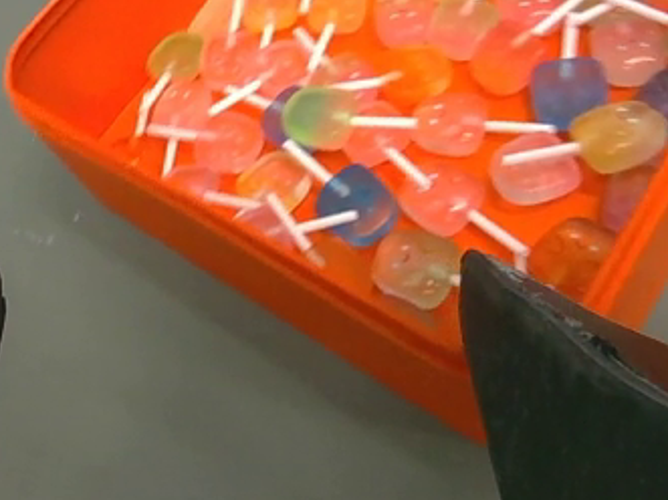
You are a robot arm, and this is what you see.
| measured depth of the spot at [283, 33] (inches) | 11.1 |
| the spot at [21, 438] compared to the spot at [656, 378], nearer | spot at [656, 378] |
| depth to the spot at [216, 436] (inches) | 8.7 |
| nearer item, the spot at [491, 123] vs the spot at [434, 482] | spot at [434, 482] |
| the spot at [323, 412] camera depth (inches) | 8.6 |
